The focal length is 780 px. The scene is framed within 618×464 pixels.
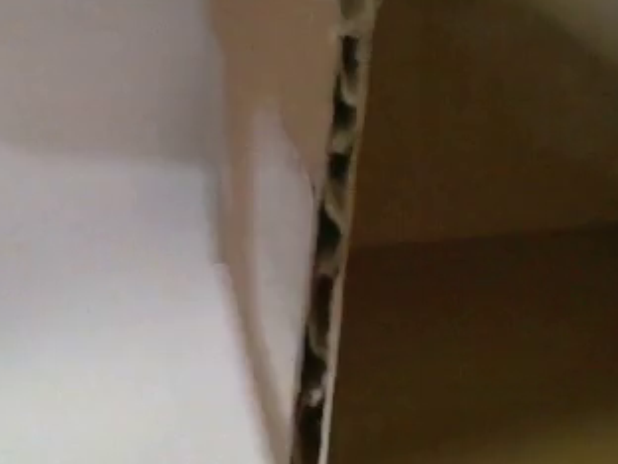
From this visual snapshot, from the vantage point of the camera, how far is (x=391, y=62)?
11.75 inches

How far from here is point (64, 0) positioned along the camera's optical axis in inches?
11.19

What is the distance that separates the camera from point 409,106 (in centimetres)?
30.4

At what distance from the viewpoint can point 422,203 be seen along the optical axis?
0.31 m

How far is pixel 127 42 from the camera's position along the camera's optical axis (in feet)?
0.95

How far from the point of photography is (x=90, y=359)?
305 millimetres

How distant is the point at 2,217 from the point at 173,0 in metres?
0.10

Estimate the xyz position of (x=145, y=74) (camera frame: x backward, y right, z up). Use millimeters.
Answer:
(-292, -61, 58)

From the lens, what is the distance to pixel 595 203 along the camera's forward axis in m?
0.33

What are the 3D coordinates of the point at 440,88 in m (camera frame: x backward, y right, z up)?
(-0.304, 0.050, 0.055)

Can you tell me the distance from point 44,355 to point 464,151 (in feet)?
0.60

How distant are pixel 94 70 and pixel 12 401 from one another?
133 mm

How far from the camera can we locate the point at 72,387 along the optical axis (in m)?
0.30

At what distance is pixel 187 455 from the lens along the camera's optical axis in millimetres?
316

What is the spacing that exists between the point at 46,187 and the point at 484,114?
0.17m

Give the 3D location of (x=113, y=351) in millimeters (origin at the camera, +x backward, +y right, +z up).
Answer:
(-305, -78, -48)

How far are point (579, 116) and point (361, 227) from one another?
0.10m

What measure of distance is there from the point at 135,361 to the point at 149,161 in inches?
3.13
